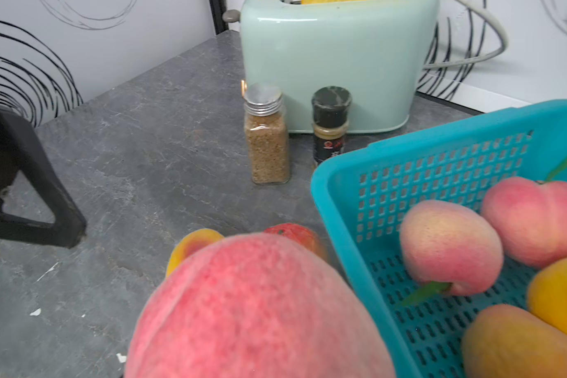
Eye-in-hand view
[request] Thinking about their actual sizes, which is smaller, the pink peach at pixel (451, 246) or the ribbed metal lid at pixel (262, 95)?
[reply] ribbed metal lid
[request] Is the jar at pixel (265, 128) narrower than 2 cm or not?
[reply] No.
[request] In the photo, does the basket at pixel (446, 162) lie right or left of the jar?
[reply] right
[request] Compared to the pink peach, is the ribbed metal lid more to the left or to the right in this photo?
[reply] left
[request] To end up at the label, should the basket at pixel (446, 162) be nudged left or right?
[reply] left
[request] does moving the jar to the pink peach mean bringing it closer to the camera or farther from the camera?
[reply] closer
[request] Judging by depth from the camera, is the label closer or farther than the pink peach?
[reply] farther
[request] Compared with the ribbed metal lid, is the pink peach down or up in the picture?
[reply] down
